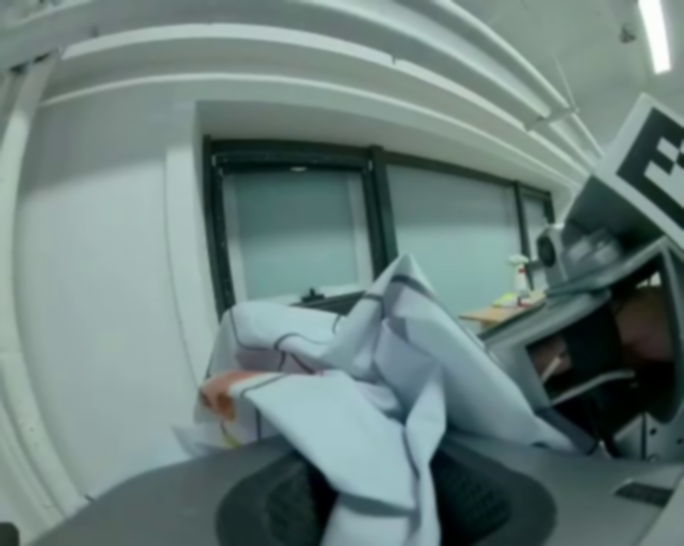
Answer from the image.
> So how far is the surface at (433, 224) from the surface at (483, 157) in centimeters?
About 65 centimeters.
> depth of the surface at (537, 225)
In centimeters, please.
The depth is 225 centimeters.
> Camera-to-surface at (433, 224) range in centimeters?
158 centimeters or so.
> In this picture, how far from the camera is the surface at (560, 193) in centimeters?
The surface at (560, 193) sits about 226 centimeters away.
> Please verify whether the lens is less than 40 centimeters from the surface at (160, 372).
nope
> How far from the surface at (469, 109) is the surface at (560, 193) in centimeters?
I get 215 centimeters.
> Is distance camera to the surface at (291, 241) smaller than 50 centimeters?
nope
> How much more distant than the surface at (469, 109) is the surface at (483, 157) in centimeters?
My estimate is 26 centimeters.
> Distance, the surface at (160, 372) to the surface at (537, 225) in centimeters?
About 337 centimeters, straight-line.
